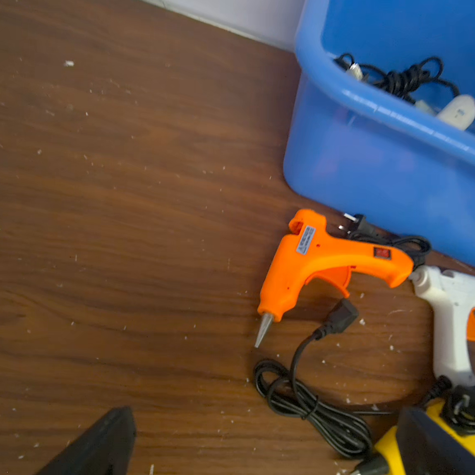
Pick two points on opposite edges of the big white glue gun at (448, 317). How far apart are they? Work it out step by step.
Actual size: about 8.8 cm
Edge pixels: (433, 358), (465, 274)
Size in pixels = sqrt((465 - 433)^2 + (358 - 274)^2) = 90 px
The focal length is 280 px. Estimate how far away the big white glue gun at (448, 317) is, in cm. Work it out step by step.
Distance = focal length * actual size / size in pixels = 280 * 8.8 / 90 = 27.4 cm
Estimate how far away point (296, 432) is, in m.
0.200
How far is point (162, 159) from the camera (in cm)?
26.2
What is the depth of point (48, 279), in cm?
19.6
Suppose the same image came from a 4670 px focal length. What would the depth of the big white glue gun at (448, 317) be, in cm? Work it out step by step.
Distance = focal length * actual size / size in pixels = 4670 * 8.8 / 90 = 456.6 cm
